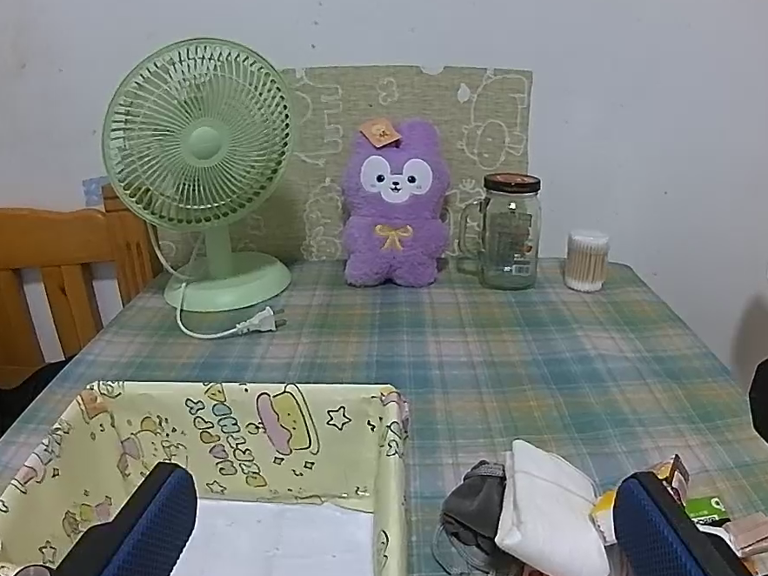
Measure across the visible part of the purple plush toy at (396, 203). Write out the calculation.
Actual size ~ 12.2 cm
Endpoints: (347, 203), (442, 203)
Size in the image = 442 - 347 = 95 px
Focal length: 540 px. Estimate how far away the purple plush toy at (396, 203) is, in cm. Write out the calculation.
Distance = focal length * actual size / size in the image = 540 * 12.2 / 95 = 69.3 cm
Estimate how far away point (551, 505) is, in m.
0.272
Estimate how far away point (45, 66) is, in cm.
63.4
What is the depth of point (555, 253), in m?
0.784
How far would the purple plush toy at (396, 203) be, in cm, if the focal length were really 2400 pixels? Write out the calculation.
Distance = focal length * actual size / size in the image = 2400 * 12.2 / 95 = 308.2 cm
